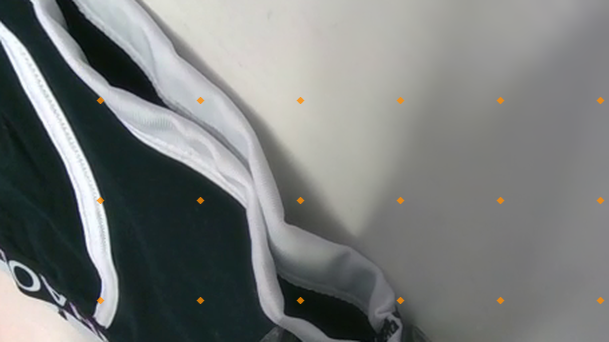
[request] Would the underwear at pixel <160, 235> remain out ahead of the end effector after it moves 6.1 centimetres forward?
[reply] No
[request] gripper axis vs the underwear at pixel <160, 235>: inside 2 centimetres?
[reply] No
